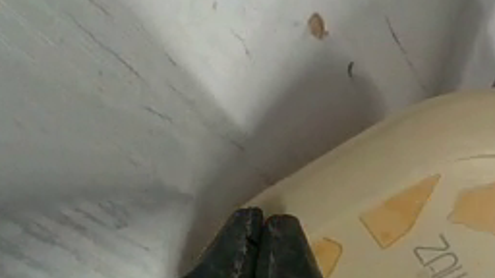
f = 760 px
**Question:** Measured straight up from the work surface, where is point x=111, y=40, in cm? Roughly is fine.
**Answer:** Approx. 0cm.

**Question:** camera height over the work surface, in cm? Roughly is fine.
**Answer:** Approx. 10cm.

